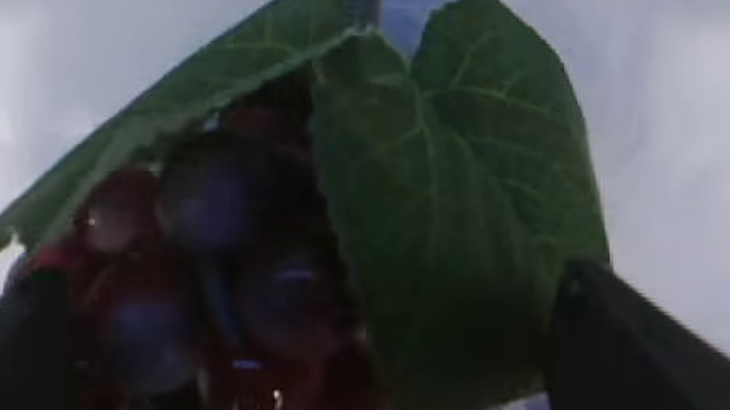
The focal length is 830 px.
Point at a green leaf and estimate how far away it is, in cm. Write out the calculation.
Location: (437, 254)
Endpoints: (368, 36), (486, 405)
Apparent span = sqrt((486 - 368)^2 + (405 - 36)^2) = 387 px
Physical span: about 5.3 cm
Distance = focal length * physical span / apparent span = 830 * 5.3 / 387 = 11.4 cm
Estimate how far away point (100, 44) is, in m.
0.174
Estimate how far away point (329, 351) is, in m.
0.111
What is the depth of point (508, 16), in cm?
14.5
